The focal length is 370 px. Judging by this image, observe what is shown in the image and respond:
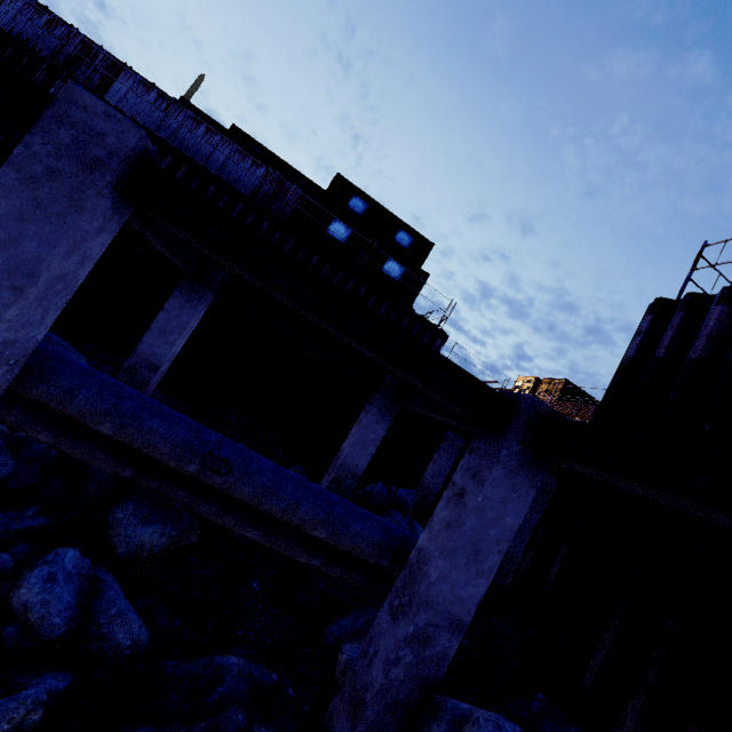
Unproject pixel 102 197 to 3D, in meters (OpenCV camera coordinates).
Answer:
(-2.20, -1.41, 3.05)

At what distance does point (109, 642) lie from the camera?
12.6 ft

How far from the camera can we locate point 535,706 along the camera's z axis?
13.5ft

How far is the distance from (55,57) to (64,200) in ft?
54.3

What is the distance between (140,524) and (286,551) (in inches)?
87.7

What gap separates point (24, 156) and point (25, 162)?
0.17 feet

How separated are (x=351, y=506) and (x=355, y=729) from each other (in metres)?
2.59

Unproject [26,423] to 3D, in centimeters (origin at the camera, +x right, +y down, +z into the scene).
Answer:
(-468, 80, 505)

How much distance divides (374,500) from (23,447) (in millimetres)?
8469

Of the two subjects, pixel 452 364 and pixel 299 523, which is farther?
pixel 299 523

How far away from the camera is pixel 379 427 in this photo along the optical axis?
8766 millimetres

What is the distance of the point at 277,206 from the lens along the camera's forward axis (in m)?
15.0

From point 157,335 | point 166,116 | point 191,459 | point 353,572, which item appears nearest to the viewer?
point 191,459

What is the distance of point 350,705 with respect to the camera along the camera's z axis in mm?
3809

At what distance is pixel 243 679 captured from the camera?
13.0ft

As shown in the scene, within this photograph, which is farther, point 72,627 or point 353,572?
point 353,572

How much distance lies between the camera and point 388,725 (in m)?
3.63

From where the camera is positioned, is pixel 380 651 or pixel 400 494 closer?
pixel 380 651

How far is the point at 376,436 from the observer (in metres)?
8.76

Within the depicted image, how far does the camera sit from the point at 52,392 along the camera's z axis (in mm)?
4598

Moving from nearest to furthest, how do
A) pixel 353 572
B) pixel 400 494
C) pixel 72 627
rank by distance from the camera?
1. pixel 72 627
2. pixel 353 572
3. pixel 400 494

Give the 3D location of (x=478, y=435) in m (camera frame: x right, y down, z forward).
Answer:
(1.36, 0.84, 4.42)

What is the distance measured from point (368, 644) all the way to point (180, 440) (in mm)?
3419
